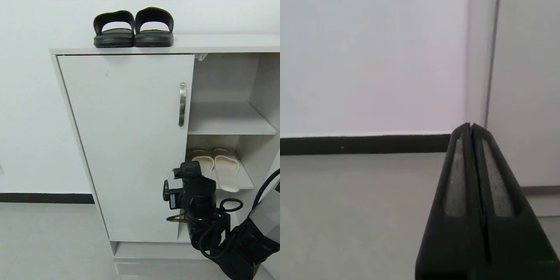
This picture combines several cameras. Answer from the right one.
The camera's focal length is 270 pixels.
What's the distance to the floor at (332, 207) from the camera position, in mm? 625 millimetres.
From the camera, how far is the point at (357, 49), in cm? 56.0 centimetres.
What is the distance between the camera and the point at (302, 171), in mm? 702 millimetres.
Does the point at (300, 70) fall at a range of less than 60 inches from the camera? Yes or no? Yes.
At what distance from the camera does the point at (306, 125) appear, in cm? 68.3 centimetres.
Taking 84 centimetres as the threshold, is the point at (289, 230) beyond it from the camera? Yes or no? No.
